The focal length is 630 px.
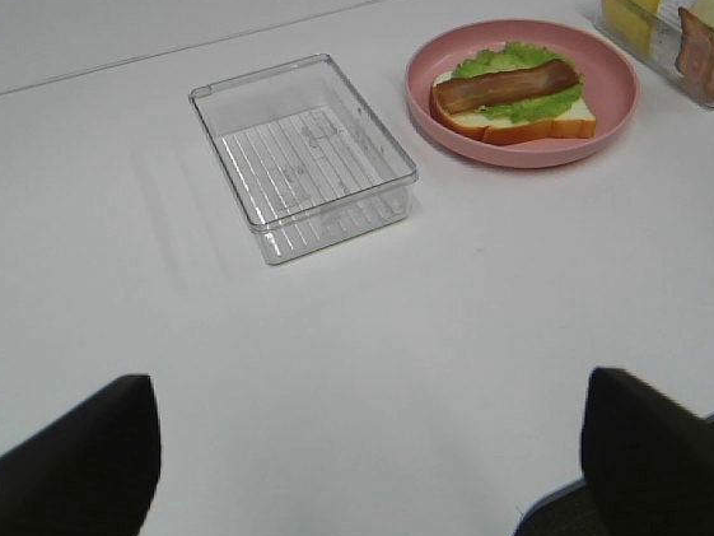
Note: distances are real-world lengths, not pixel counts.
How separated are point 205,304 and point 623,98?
0.399 meters

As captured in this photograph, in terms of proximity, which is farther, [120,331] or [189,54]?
[189,54]

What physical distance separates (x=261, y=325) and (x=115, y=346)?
0.099m

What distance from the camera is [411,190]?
47.3cm

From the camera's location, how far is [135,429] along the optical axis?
0.110m

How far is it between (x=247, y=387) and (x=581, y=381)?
0.212m

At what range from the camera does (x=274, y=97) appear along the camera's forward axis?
58.0 cm

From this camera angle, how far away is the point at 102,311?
45.5cm

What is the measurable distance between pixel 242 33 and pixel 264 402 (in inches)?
18.24

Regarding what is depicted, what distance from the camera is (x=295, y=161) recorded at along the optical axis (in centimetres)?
55.4

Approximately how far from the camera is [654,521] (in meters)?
0.096

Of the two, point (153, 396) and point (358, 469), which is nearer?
point (153, 396)

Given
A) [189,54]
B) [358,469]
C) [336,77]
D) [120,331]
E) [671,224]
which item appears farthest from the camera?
[189,54]

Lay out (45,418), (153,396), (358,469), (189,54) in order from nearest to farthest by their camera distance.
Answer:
(153,396), (358,469), (45,418), (189,54)

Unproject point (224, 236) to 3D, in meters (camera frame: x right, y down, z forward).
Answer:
(-0.105, -0.025, 0.498)

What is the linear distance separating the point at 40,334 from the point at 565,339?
14.15 inches

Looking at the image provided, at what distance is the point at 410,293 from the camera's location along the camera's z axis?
0.451 m

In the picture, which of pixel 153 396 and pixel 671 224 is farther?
pixel 671 224

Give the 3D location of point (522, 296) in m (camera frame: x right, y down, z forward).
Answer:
(0.118, 0.020, 0.445)

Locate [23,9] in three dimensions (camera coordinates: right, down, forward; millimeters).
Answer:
(-399, -310, 758)

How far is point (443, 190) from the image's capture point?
0.521 m

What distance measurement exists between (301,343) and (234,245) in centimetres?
10.9

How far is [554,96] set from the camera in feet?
1.806
